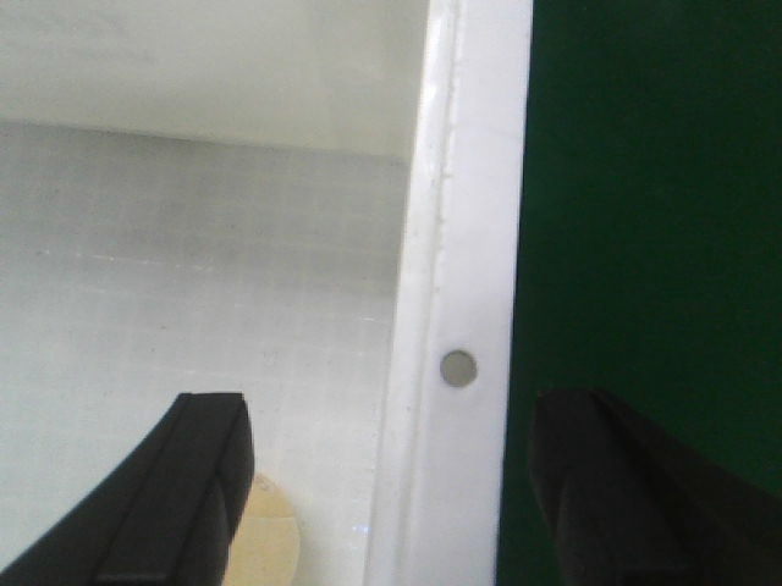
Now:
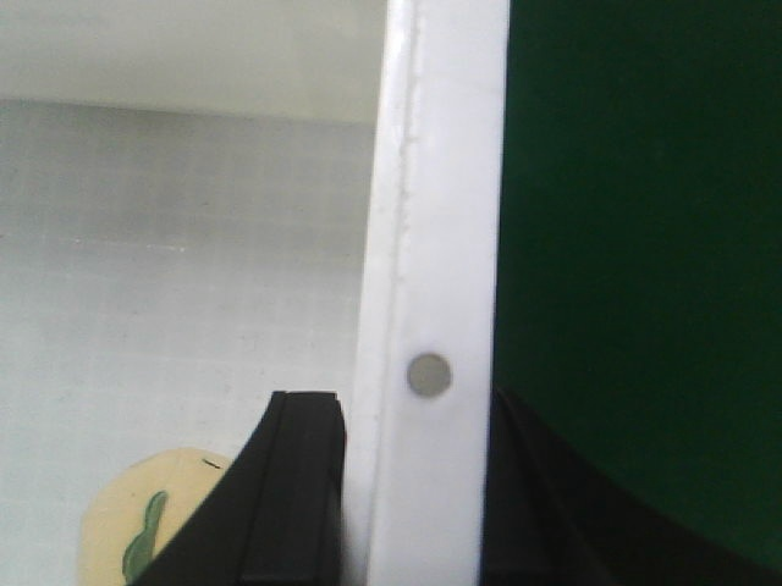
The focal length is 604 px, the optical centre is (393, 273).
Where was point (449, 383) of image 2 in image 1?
[474, 375]
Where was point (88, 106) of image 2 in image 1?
[130, 136]
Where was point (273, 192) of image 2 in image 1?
[299, 218]
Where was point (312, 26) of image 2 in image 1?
[344, 70]
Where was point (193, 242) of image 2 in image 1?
[224, 263]
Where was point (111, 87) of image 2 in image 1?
[154, 119]
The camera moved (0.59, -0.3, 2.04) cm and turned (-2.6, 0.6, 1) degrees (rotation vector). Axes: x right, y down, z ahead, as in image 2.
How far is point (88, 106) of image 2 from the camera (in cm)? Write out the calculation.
In image 1: (130, 136)
Lens distortion: small
Without the rotation = (130, 136) rotated by (2.6, -0.6, -1) degrees = (117, 111)
Disparity in x = 117 - 88 = 29 px
Pixels from centre = 117 - 393 = -276 px
Depth = (focal length · move right - pixels from centre · move ahead) / disparity = (604 · 0.59 - (-276) · 2.04) / 29 = (356.36 - (-563.04)) / 29 = 919.4 / 29 = 31.7 cm
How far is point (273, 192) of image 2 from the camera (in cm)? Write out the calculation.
In image 1: (299, 218)
Lens distortion: small
Without the rotation = (299, 218) rotated by (2.6, -0.6, -1) degrees = (291, 192)
Disparity in x = 291 - 273 = 18 px
Pixels from centre = 291 - 393 = -102 px
Depth = (focal length · move right - pixels from centre · move ahead) / disparity = (604 · 0.59 - (-102) · 2.04) / 18 = (356.36 - (-208.08)) / 18 = 564.44 / 18 = 31.4 cm
